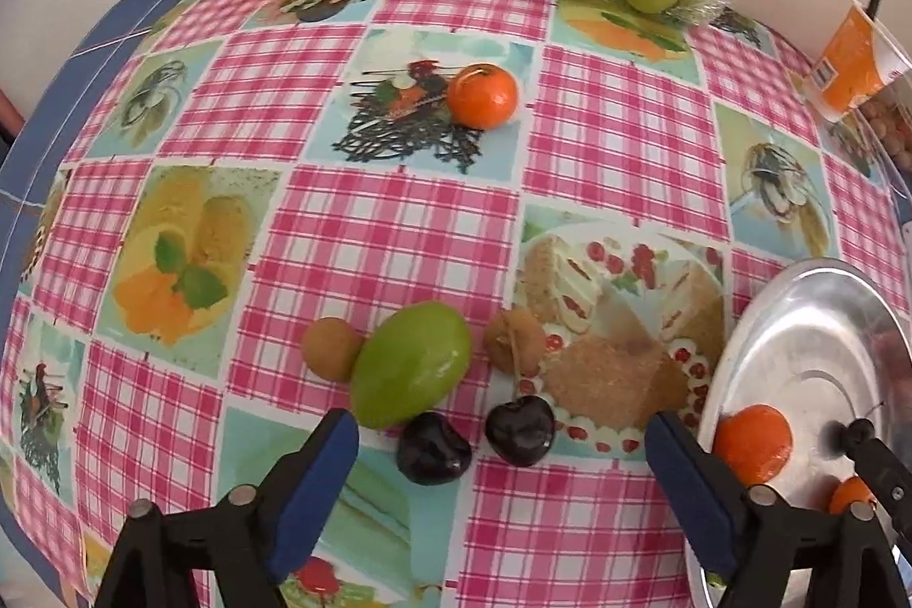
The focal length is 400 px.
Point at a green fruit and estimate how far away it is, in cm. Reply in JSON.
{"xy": [416, 356], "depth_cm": 13.4}
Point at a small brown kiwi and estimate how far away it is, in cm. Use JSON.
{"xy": [330, 345], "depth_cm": 14.2}
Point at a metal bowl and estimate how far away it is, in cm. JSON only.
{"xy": [818, 347], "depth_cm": 18.5}
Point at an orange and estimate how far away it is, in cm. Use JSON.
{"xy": [753, 441], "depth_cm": 13.8}
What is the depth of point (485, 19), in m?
0.22
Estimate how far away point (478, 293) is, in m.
0.17
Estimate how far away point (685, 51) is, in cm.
23.8
